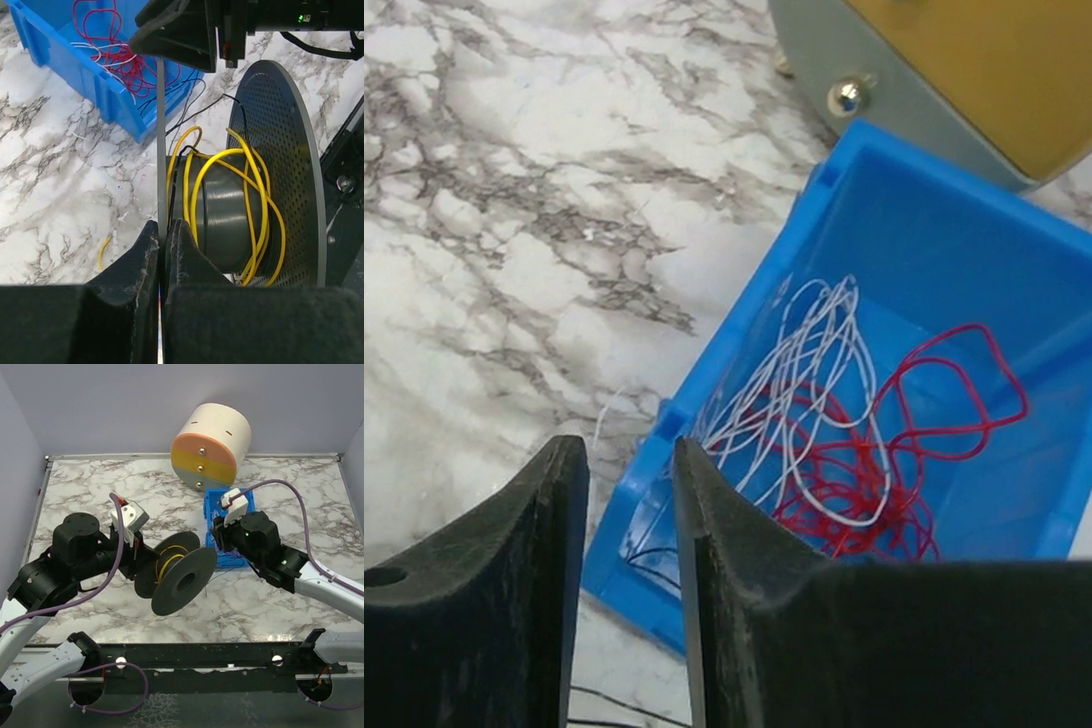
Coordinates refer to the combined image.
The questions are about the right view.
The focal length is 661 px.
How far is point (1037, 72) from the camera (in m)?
0.282
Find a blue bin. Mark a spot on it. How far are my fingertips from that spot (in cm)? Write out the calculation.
Where the fingertips would meet: pixel (628, 451), depth ≈ 14.9 cm
Blue bin: pixel (1051, 288), depth ≈ 30.6 cm
Ahead = object depth - fingertip depth = 30.6 - 14.9 = 15.7 cm
Right of the fingertips ≈ 19.3 cm
Down from the fingertips ≈ -5.6 cm
Straight-line distance = √(ahead² + right² + down²) = √(15.7² + 19.3² + (-5.6)²) = 25.5 cm
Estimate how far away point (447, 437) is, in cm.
35.8
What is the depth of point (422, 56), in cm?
45.3
